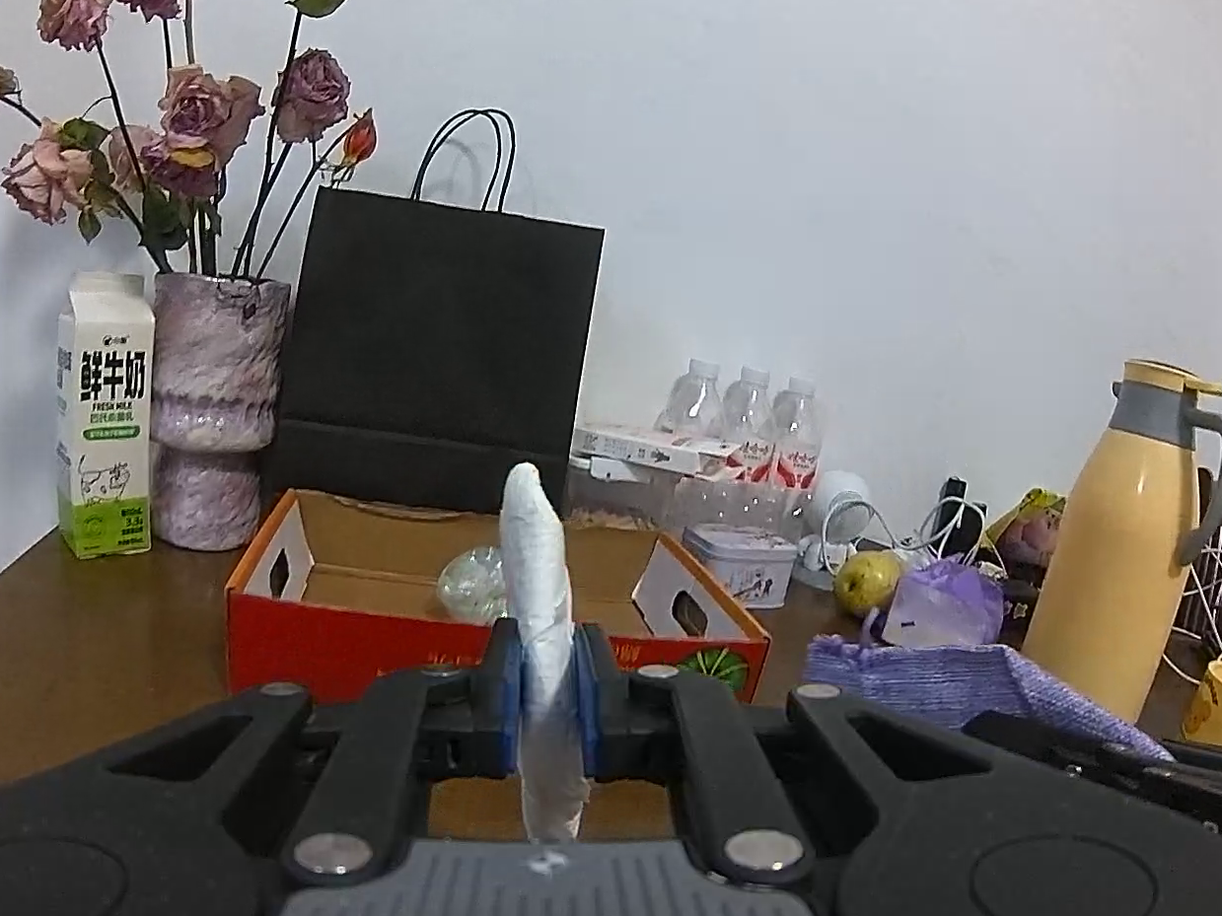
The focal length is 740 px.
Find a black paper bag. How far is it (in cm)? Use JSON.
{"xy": [436, 335], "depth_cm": 61.2}
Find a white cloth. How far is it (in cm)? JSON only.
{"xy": [530, 528], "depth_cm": 13.8}
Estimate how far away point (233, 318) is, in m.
0.561
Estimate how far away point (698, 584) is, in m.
0.558
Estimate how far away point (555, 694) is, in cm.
12.1
